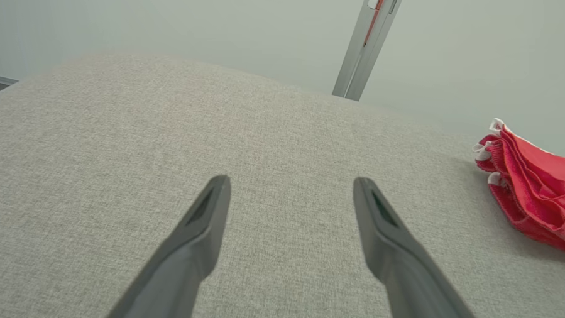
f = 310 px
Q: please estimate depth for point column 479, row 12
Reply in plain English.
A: Relative to the camera, point column 479, row 12 sits at a depth of 26.1in.
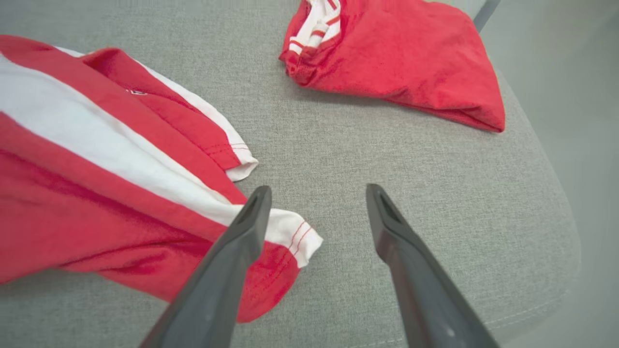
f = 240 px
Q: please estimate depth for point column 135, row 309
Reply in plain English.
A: Relative to the camera, point column 135, row 309 sits at a depth of 5.3in.
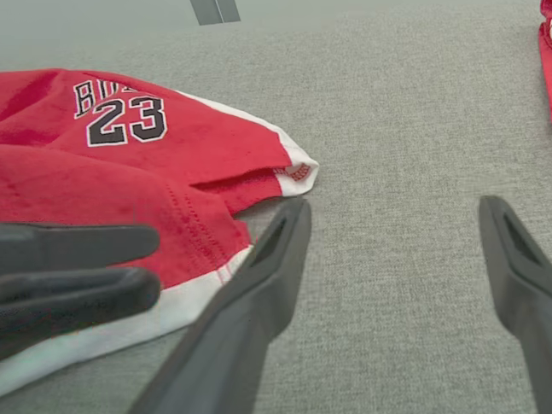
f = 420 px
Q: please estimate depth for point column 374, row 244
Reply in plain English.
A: Relative to the camera, point column 374, row 244 sits at a depth of 7.4in.
